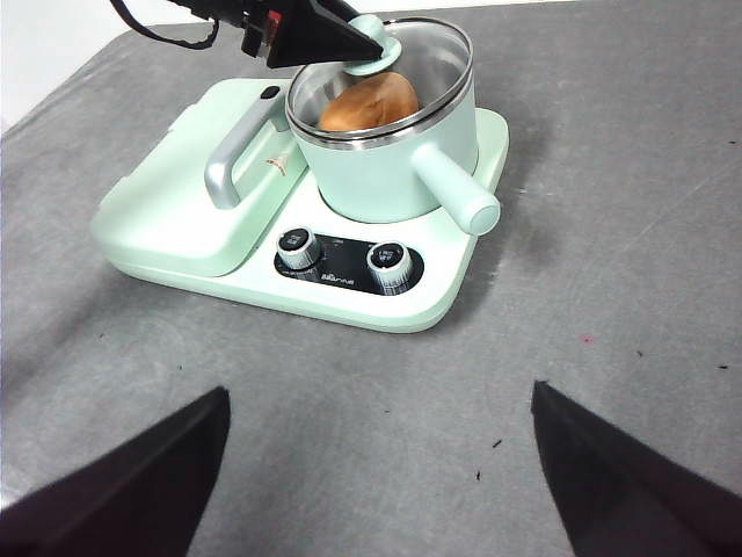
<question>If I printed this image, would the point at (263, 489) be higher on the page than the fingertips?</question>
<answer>No</answer>
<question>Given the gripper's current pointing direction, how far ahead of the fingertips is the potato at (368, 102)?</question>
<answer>Approximately 13.6 inches</answer>
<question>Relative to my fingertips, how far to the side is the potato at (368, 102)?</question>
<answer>Left 0.4 inches</answer>
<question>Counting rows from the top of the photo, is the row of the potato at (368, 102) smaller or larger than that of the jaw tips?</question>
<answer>Smaller</answer>
